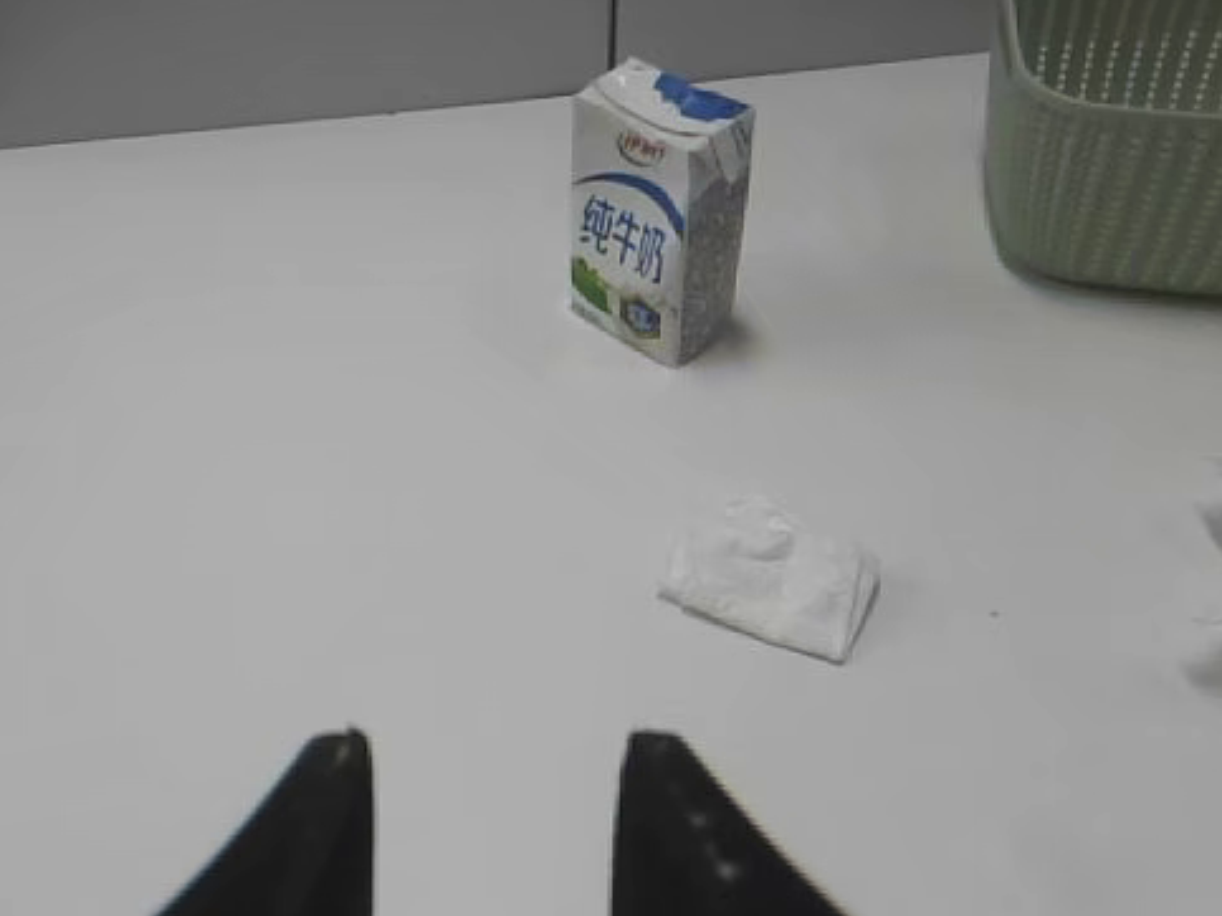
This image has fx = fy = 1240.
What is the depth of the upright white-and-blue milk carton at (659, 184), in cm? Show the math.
Real size ~ 10.9 cm
Edge pixels: (650, 357), (665, 74)
Size in the image = sqrt((665 - 650)**2 + (357 - 74)**2) = 283 px
Distance = focal length * real size / size in the image = 1240 * 10.9 / 283 = 47.8 cm
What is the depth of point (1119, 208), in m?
0.49
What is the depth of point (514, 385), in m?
0.51
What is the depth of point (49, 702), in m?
0.41
